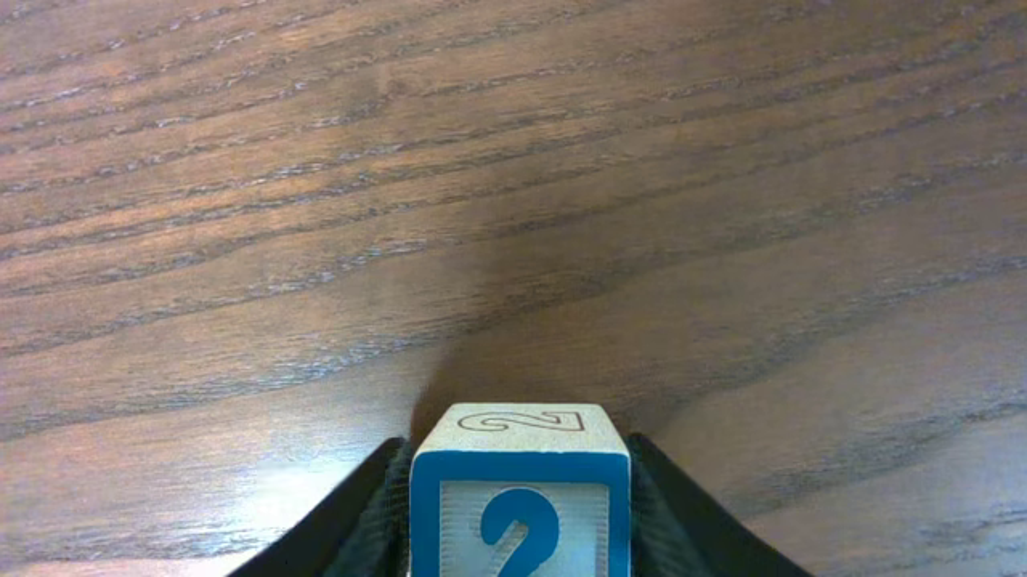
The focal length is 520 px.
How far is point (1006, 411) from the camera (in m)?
0.095
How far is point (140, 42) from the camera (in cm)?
10.4
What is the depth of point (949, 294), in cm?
9.5
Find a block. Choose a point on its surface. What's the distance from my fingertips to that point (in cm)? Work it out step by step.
Where the fingertips would meet: pixel (507, 477), depth: about 9.5 cm
Block: pixel (522, 465), depth: about 7.0 cm
Forward = object depth - fingertip depth = 7.0 - 9.5 = -2.5 cm
Right of the fingertips: about 0.2 cm
Down from the fingertips: about -1.1 cm
Straight-line distance = sqrt(forward^2 + right^2 + down^2) = sqrt((-2.5)^2 + 0.2^2 + (-1.1)^2) = 2.7 cm
